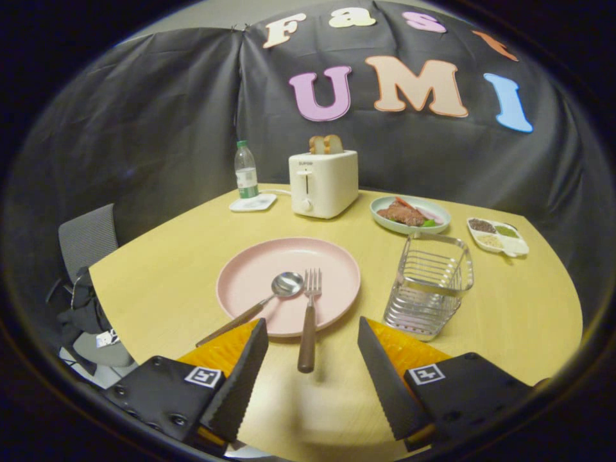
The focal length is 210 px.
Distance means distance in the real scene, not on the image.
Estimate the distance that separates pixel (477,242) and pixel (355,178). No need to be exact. roughly 38 centimetres
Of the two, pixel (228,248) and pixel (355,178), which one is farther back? Pixel (355,178), I'd say.
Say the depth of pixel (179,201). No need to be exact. Maybe 93 centimetres.
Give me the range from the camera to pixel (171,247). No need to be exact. It's 44 centimetres away.
